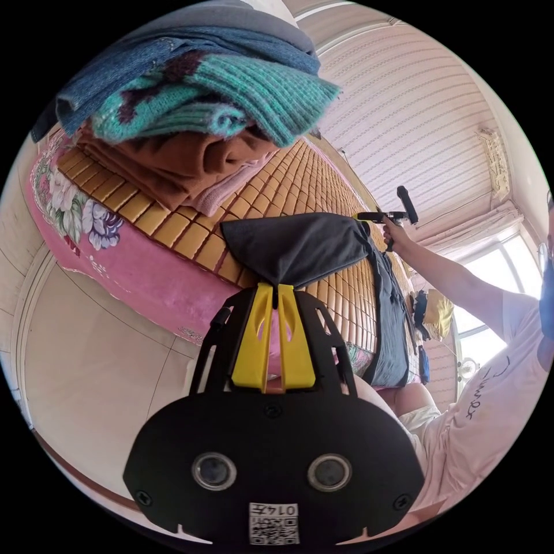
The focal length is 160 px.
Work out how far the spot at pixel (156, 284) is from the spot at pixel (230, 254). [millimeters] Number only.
112

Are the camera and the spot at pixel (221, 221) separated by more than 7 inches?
Yes.

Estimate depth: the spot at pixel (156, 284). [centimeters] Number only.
18.0

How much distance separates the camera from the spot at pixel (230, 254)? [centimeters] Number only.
22.4

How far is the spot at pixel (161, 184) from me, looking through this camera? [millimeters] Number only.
128

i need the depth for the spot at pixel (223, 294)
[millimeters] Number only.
210

